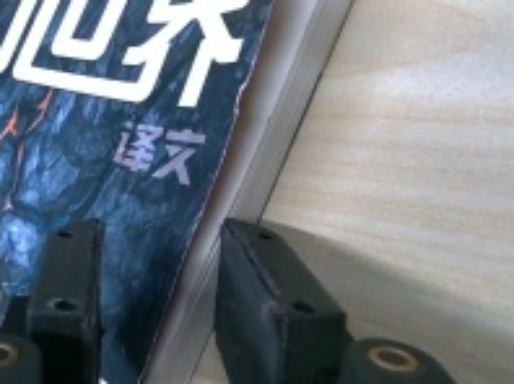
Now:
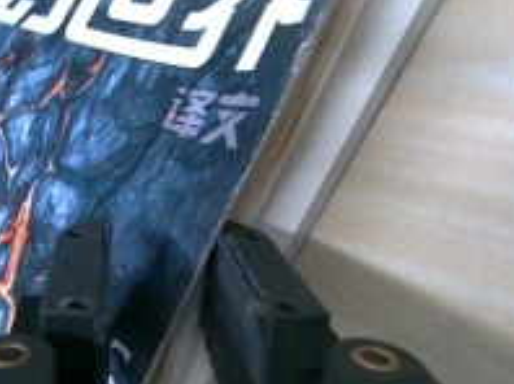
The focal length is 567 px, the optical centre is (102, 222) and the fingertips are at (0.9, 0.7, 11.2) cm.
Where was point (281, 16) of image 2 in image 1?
[216, 54]
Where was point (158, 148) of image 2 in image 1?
[112, 182]
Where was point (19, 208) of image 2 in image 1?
out of view
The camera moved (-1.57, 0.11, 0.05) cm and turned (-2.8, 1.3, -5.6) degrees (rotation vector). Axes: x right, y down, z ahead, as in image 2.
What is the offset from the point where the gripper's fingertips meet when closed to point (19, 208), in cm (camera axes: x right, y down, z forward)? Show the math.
In image 1: out of view, so can't triangulate
Depth ≈ 14.7 cm
Right of the camera = (x - centre x) × depth / focal length = (19 - 102) × 14.7 / 567 = -2.2 cm
Down from the camera = (y - centre y) × depth / focal length = (208 - 222) × 14.7 / 567 = -0.4 cm
Offset = (right, down, depth) - fingertips = (-2.2, -0.4, 14.7) - (0.9, 0.7, 11.2) = (-3.1, -1.1, 3.5) cm
Is that point where the fingertips would close? no
